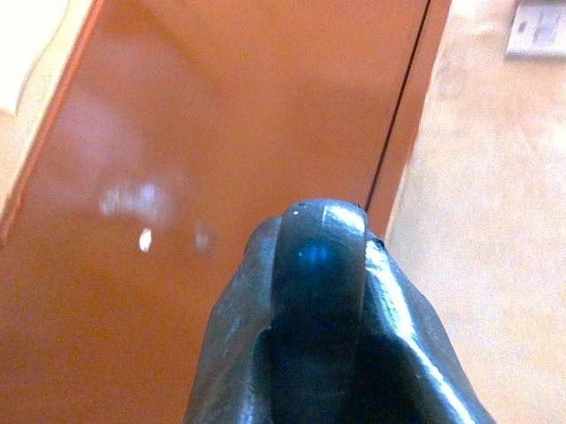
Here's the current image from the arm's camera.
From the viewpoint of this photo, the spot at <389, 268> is 69 millimetres away.
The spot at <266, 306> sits 61 millimetres from the camera.
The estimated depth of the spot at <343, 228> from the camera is 63 millimetres.
